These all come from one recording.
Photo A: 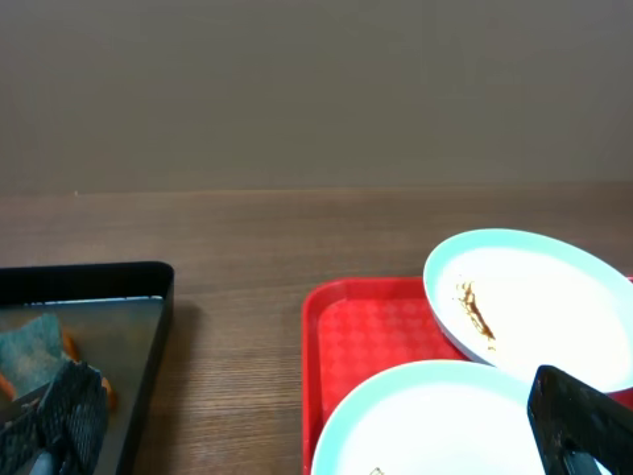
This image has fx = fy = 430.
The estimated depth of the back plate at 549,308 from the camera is 14.7 in.
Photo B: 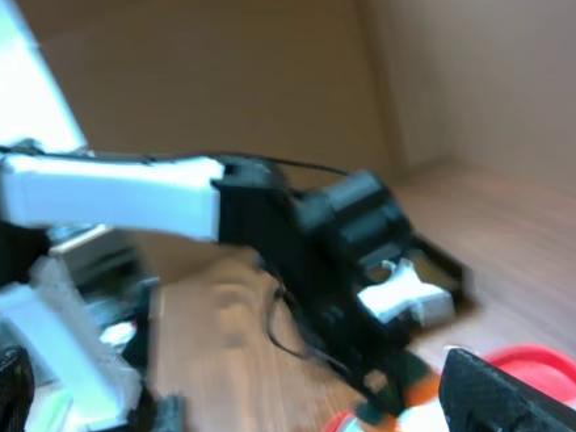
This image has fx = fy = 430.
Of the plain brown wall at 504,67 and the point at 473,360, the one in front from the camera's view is the point at 473,360.
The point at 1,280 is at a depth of 13.2 in.
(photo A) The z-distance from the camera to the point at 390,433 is 10.7 in.
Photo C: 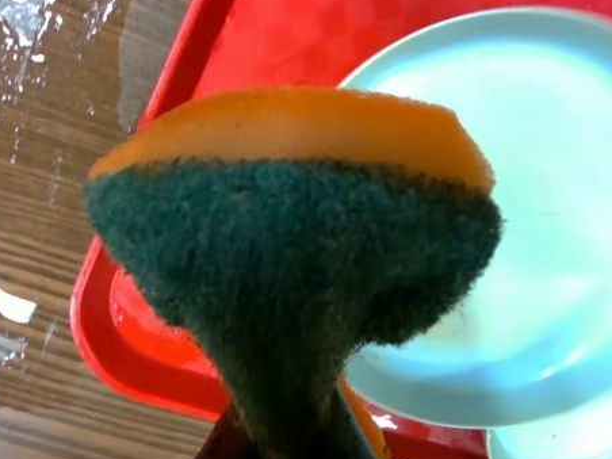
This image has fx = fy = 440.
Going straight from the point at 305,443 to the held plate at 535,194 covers 7.0 in.
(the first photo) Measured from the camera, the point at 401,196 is 23.4 in away.
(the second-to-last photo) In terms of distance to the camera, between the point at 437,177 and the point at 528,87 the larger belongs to the point at 437,177.
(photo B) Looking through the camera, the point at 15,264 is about 13.5 in away.
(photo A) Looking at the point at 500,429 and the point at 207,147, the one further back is the point at 207,147.
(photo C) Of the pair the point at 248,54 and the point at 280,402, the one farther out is the point at 248,54.
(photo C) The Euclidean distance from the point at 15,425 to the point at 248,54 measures 8.3 in.
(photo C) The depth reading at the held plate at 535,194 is 7.8 in.
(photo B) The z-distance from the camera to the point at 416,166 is 41.4 in.
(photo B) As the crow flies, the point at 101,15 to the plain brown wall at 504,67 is 28.3 in.
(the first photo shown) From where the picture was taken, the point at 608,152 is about 25.0 in away.
